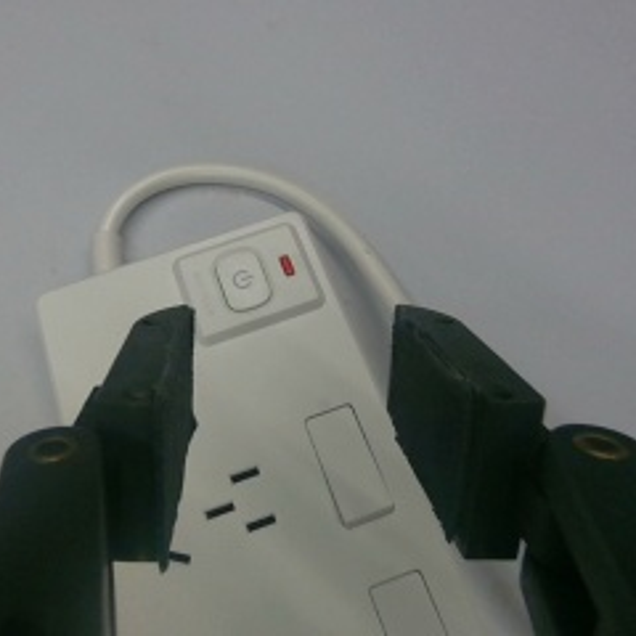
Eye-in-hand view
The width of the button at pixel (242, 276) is 1.3 cm.
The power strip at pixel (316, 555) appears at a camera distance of 14.2 cm.
